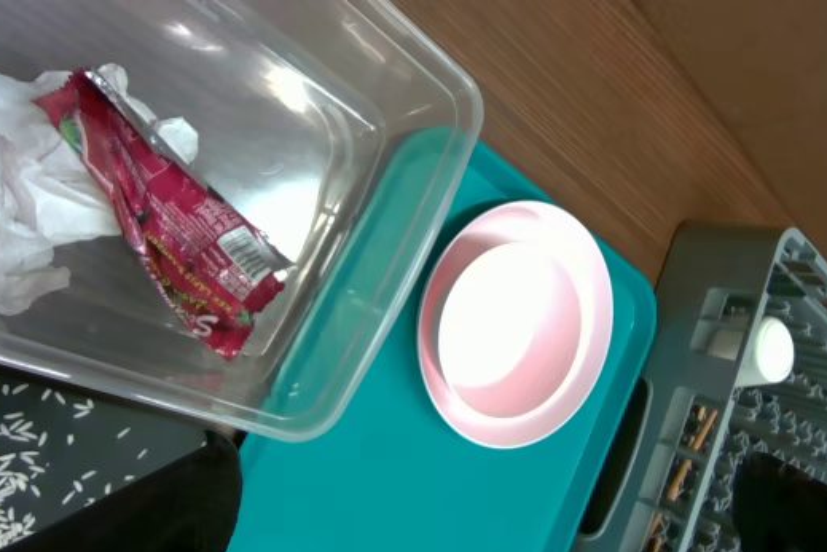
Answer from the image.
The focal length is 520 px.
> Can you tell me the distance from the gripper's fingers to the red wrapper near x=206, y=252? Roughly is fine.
9 inches
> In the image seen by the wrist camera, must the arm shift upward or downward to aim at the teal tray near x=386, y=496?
down
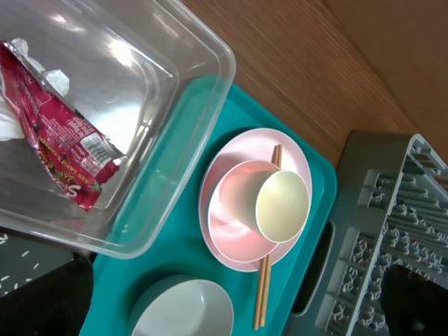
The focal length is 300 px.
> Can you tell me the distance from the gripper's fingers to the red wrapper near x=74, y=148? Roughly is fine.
9 inches
